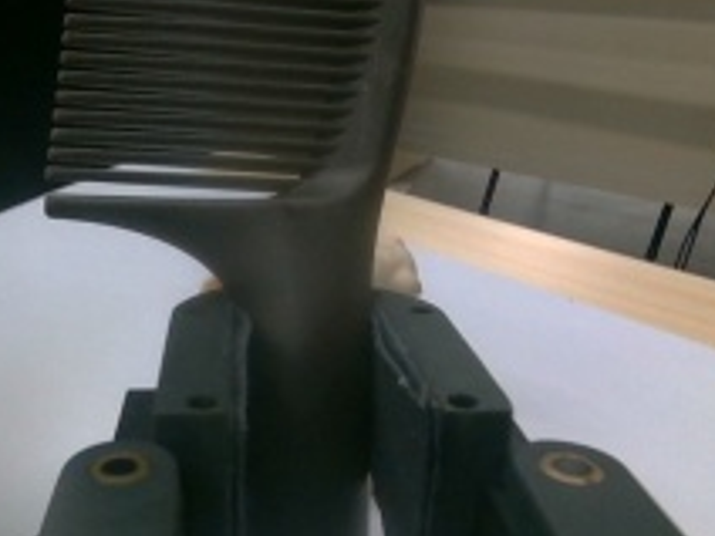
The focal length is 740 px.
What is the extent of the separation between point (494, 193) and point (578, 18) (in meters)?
0.743

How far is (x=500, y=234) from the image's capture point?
0.535 meters

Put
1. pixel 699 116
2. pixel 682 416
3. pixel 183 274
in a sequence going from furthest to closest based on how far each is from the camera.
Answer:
pixel 699 116, pixel 183 274, pixel 682 416

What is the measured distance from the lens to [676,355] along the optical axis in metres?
0.375

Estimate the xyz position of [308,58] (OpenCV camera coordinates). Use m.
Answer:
(-0.006, -0.024, 0.084)

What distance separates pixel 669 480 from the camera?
30.4 centimetres

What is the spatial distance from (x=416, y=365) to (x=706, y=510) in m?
0.251

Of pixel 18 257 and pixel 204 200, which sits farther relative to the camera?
pixel 18 257

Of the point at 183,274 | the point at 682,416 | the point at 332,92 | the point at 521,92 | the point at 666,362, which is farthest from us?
the point at 521,92

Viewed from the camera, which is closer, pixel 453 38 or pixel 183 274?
pixel 183 274

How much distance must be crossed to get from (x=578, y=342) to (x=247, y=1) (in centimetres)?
33.1

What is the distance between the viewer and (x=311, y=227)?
0.293 feet

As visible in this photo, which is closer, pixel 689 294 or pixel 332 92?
pixel 332 92

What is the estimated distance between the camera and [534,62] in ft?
5.123

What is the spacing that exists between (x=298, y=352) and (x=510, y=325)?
31.9cm

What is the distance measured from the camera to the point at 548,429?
0.329 m

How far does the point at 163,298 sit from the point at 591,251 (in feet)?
0.921

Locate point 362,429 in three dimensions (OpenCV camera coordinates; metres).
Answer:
(0.000, 0.021, 0.097)

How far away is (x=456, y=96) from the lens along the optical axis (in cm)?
170.6

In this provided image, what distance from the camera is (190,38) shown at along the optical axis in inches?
3.38

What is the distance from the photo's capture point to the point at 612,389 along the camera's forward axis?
1.159ft

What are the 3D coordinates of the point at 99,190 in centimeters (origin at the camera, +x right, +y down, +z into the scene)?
(-3.3, -1.0, 9.0)

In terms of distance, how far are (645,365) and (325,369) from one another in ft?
1.012
